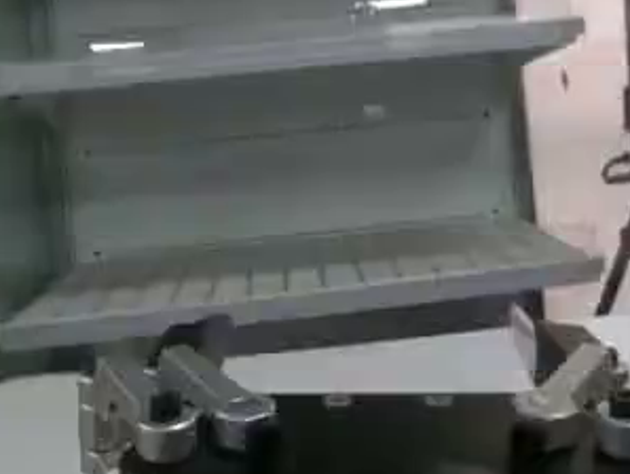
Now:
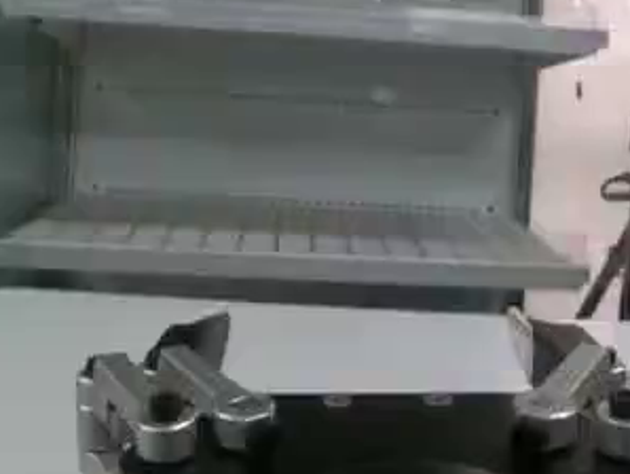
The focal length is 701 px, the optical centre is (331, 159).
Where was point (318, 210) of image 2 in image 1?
[324, 241]
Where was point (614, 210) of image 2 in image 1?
[618, 193]
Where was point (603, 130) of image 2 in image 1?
[595, 114]
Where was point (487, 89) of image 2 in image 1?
[473, 93]
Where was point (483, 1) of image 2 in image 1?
[456, 4]
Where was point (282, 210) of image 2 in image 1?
[288, 247]
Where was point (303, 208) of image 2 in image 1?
[308, 241]
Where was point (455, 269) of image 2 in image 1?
[470, 280]
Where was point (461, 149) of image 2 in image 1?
[457, 156]
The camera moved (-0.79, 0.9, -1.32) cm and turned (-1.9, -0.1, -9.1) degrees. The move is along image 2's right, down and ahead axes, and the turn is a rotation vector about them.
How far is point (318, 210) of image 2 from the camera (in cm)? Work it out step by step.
Match in image 1: (324, 241)
Lens distortion: small
Corrected for the turn = (324, 241) rotated by (1.9, 0.1, 9.1) degrees = (314, 216)
Shift in y = 216 - 210 = 6 px, too small to triangulate
Estimated depth: about 133.6 cm
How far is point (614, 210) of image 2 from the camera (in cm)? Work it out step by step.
Match in image 1: (618, 193)
Lens distortion: small
Corrected for the turn = (618, 193) rotated by (1.9, 0.1, 9.1) degrees = (612, 215)
Shift in y = 215 - 210 = 5 px, too small to triangulate
Estimated depth: about 141.6 cm
